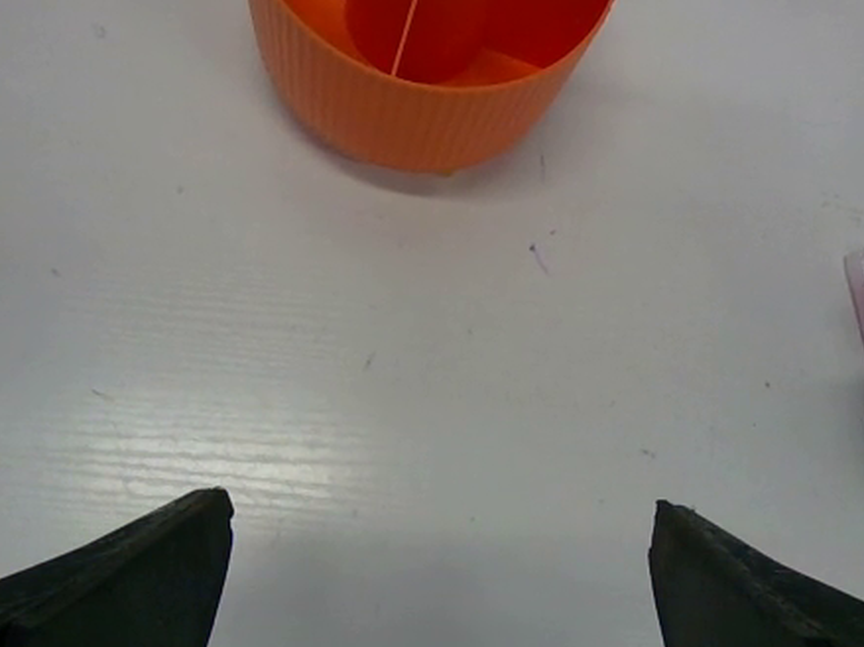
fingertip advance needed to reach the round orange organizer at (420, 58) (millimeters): 252
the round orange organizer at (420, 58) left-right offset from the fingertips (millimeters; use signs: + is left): +16
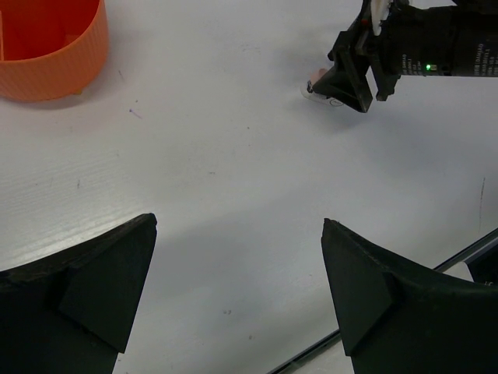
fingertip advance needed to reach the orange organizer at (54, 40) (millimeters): 216
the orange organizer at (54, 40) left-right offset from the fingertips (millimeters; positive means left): +186
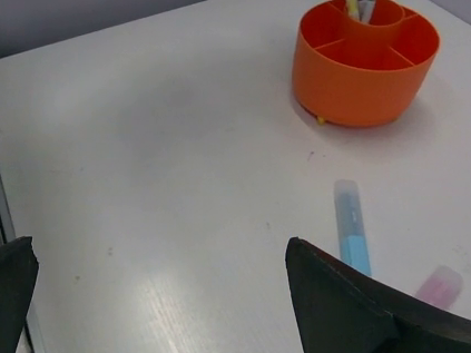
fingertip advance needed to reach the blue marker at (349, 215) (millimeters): 183
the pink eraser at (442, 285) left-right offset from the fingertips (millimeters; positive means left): -239
